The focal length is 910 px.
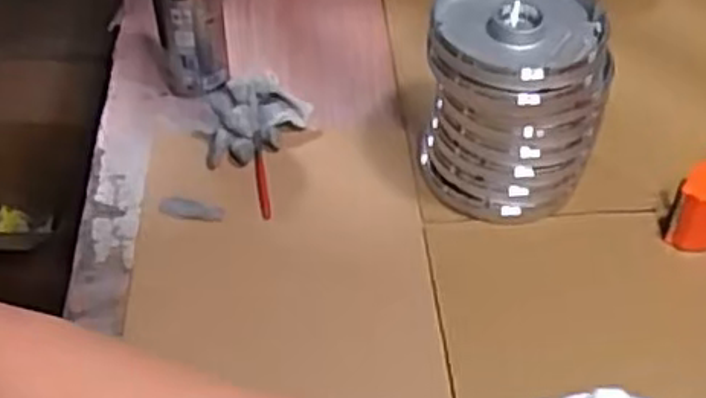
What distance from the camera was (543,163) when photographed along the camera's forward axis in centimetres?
72.7

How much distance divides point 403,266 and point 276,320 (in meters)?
0.112

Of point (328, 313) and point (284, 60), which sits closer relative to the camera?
point (328, 313)

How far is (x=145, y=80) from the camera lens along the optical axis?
0.886 metres

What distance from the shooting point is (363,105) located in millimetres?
877

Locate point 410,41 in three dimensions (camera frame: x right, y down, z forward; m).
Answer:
(0.063, -0.173, 0.997)

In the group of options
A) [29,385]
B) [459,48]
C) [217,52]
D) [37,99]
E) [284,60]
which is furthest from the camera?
[37,99]

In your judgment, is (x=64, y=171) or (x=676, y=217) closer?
(x=676, y=217)

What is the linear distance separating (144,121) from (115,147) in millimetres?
42

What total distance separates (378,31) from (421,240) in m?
0.272

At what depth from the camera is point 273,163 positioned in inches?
31.75

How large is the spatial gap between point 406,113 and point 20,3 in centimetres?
73.9

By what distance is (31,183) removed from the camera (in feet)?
4.631

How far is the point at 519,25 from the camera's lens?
0.713 meters

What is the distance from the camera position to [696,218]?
2.368 feet

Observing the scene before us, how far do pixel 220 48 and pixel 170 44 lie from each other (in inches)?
1.95

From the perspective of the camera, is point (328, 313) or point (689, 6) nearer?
point (328, 313)

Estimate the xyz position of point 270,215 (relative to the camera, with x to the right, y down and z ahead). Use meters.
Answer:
(-0.070, 0.014, 0.766)

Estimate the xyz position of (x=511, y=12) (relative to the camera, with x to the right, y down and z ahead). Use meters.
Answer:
(0.124, -0.146, 0.715)

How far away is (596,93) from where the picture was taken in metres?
0.702

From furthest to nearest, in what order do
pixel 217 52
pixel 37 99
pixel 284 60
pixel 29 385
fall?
pixel 37 99
pixel 284 60
pixel 217 52
pixel 29 385

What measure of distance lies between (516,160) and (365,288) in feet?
0.516

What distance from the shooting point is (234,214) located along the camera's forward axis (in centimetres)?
76.7
